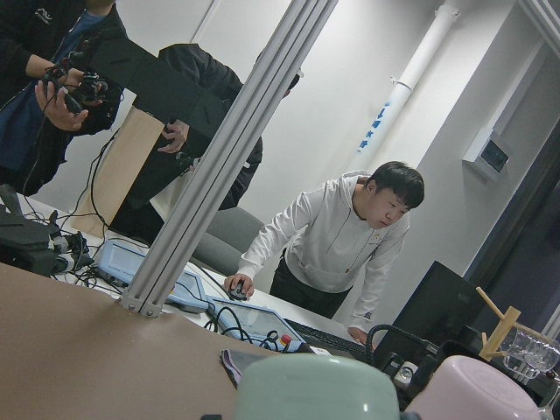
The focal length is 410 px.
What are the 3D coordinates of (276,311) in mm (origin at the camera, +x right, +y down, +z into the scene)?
(-13, 360, 1484)

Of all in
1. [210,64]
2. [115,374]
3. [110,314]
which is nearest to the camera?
[115,374]

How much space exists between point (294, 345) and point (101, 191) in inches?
28.01

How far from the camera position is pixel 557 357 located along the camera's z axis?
0.890 metres

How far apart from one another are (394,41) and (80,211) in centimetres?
248.7

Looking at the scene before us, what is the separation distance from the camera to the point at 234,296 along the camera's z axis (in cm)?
137.7

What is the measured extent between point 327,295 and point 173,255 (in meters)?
1.360

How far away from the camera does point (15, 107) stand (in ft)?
4.532

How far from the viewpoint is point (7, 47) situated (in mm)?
1316

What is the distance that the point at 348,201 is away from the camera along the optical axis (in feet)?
5.537

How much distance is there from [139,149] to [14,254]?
589mm

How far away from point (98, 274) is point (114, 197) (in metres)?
0.298

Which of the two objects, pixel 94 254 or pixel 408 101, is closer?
pixel 94 254

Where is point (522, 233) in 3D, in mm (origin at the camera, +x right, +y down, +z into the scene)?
(1740, 149, 2916)

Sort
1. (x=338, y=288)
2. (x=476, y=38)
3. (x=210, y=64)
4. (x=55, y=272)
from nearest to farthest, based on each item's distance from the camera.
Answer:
1. (x=55, y=272)
2. (x=210, y=64)
3. (x=338, y=288)
4. (x=476, y=38)

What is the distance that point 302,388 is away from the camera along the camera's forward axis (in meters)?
0.169

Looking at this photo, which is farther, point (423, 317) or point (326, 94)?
point (326, 94)

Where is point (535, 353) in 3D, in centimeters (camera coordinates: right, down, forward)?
(56.1, 30.9, 89.0)

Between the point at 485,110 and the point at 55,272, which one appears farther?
the point at 485,110

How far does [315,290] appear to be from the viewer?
1929mm

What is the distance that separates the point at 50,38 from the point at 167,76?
58.1 centimetres

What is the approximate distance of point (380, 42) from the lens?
9.255ft

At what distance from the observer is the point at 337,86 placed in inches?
109.61
